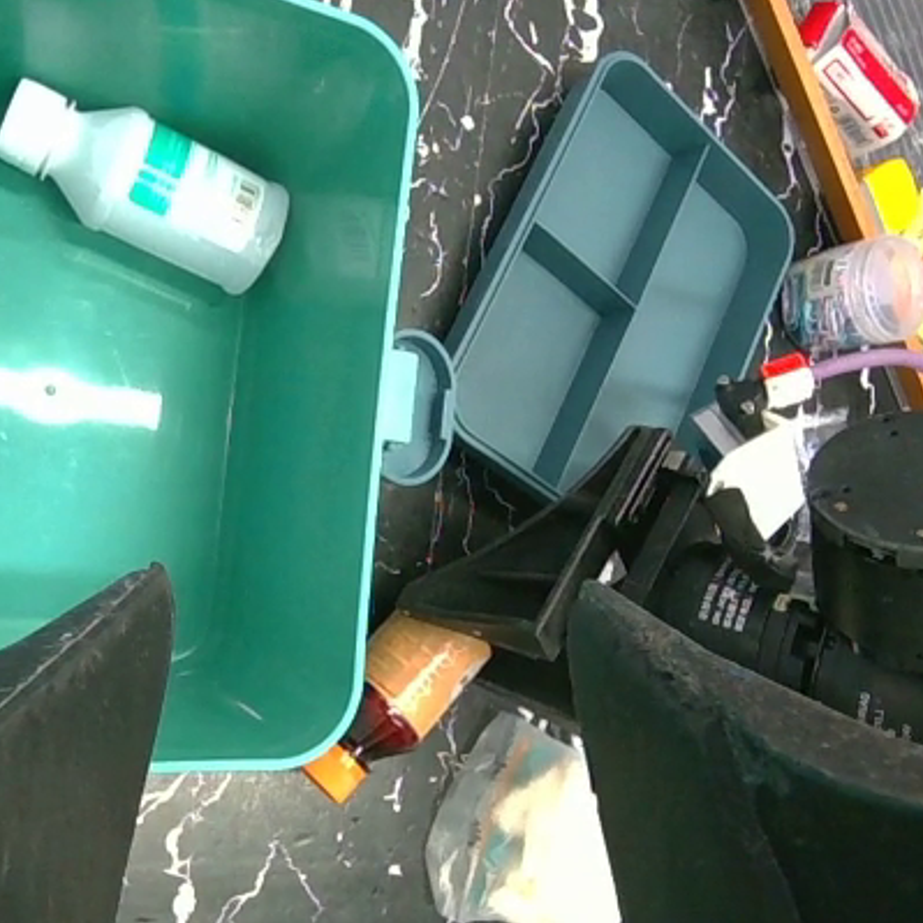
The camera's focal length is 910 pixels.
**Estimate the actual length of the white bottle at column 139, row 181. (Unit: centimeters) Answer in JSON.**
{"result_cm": 9.9}

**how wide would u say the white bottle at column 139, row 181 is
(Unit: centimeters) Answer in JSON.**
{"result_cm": 4.1}

